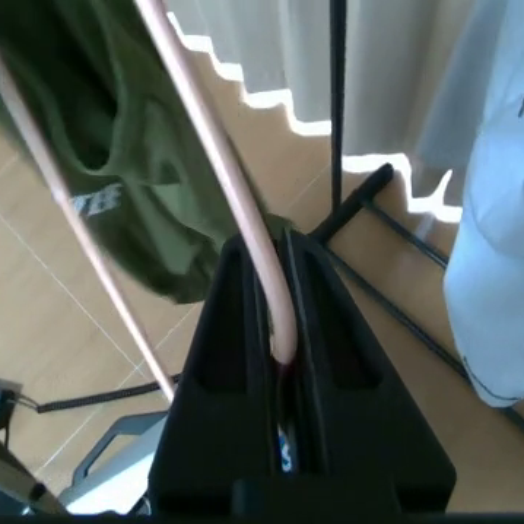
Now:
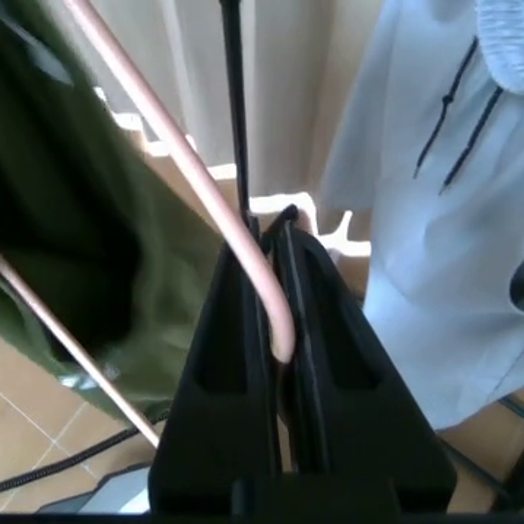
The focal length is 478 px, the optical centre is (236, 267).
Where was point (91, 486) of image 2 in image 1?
[165, 408]
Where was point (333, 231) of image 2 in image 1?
[429, 194]
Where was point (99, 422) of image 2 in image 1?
[178, 356]
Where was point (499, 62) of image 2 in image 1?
out of view
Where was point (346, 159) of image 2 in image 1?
[450, 108]
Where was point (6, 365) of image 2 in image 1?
[100, 294]
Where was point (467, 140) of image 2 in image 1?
out of view
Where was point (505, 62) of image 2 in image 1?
out of view
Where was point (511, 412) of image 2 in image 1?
out of view
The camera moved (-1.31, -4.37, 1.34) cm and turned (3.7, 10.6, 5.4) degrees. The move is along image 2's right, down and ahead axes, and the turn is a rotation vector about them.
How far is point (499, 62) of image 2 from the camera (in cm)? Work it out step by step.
In image 1: out of view, so can't triangulate
Depth by eye: about 28.7 cm
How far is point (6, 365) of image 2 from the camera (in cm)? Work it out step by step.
In image 1: (100, 294)
Lens distortion: small
Corrected for the turn = (100, 294) rotated by (-3.7, -10.6, -5.4) degrees = (2, 346)
Shift in y = 346 - 365 = -19 px
Pixels from centre = 346 - 267 = 79 px
Depth = (focal length * move down - pixels from centre * move ahead) / shift = (478 * (-4.37) - 79 * 1.34) / (-19) = (-2088.86 - 105.86) / (-19) = -2194.72 / (-19) = 115.5 cm
